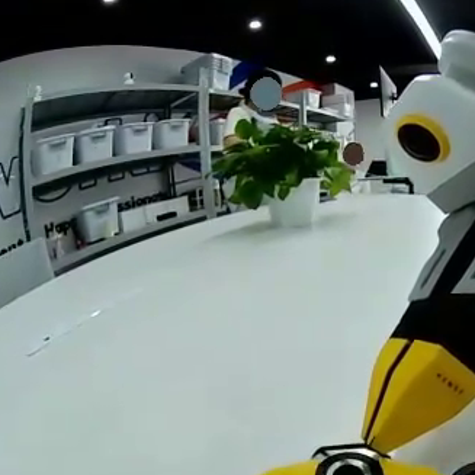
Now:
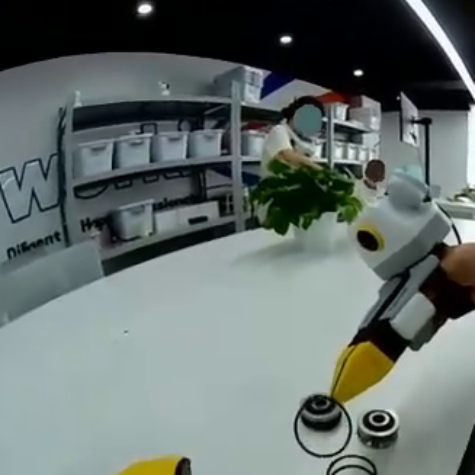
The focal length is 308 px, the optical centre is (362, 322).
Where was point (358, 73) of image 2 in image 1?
[330, 59]
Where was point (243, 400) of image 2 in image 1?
[184, 460]
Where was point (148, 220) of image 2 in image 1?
[114, 219]
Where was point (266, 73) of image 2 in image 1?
[235, 62]
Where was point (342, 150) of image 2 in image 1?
hidden
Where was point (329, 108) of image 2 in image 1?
[300, 94]
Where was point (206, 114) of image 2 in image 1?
[174, 106]
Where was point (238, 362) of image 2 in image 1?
[182, 379]
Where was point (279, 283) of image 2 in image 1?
[251, 261]
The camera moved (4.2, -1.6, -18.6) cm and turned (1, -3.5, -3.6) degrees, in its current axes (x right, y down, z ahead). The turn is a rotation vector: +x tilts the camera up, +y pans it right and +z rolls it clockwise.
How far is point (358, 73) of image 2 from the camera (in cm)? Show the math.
Match in image 1: (330, 59)
Lens distortion: too large to triangulate
Depth ~ 357.6 cm
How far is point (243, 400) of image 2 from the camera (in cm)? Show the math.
Match in image 1: (184, 460)
Lens distortion: too large to triangulate
Depth ~ 33.2 cm
